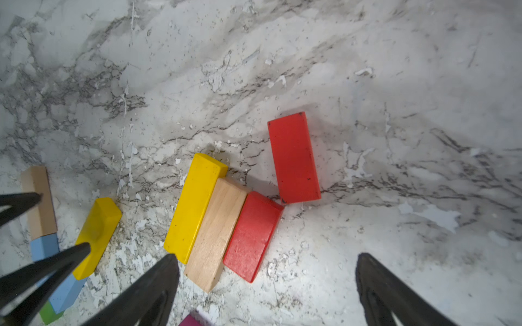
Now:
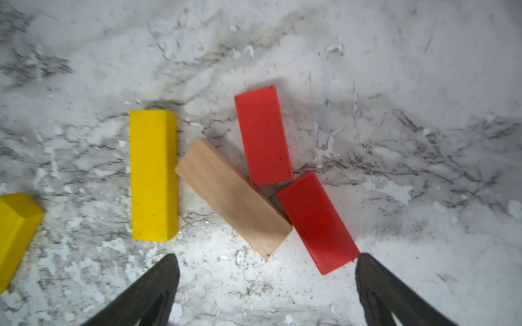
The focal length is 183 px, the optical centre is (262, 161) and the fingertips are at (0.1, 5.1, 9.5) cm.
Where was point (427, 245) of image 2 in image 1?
[483, 281]
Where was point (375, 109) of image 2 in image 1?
[411, 129]
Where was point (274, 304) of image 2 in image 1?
[303, 321]
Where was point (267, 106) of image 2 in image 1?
[297, 130]
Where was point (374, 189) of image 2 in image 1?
[411, 212]
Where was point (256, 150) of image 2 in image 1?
[285, 170]
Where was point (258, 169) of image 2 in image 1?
[287, 187]
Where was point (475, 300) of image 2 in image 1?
out of view
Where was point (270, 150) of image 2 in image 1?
[298, 171]
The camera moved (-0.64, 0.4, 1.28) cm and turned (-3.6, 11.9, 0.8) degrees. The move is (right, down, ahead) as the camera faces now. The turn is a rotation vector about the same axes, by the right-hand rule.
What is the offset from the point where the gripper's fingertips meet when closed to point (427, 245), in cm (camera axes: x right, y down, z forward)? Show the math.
In image 1: (483, 281)
Lens distortion: small
With the camera's turn undone = (483, 281) rotated by (3.6, -11.9, -0.8) degrees = (404, 243)
Disparity in x = 404 − 427 = -23 px
Pixels from centre = 404 − 262 = 142 px
Depth = (focal length × move right − pixels from centre × move ahead) ÷ disparity = (183 × (-0.64) − 142 × 1.28) ÷ (-23) = (-117.12 − 181.76) ÷ (-23) = -298.88 ÷ (-23) = 13.0 cm
Right of the camera ≈ 11.8 cm
Down from the camera ≈ 5.6 cm
From the fingertips = (right, down, depth) − fingertips = (11.8, 5.6, 13.0) − (0.1, 5.1, 9.5) = (11.7, 0.5, 3.5) cm
Would the fingertips close on that exact spot? no
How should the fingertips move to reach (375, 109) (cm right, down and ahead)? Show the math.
In image 1: (411, 129)
Lens distortion: small
With the camera's turn undone = (411, 129) rotated by (3.6, -11.9, -0.8) degrees = (357, 120)
Disparity in x = 357 − 375 = -18 px
Pixels from centre = 357 − 262 = 95 px
Depth = (focal length × move right − pixels from centre × move ahead) ÷ disparity = (183 × (-0.64) − 95 × 1.28) ÷ (-18) = (-117.12 − 121.6) ÷ (-18) = -238.72 ÷ (-18) = 13.3 cm
Right of the camera ≈ 8.3 cm
Down from the camera ≈ -3.5 cm
From the fingertips = (right, down, depth) − fingertips = (8.3, -3.5, 13.3) − (0.1, 5.1, 9.5) = (8.2, -8.6, 3.8) cm
Would the fingertips close on that exact spot? no
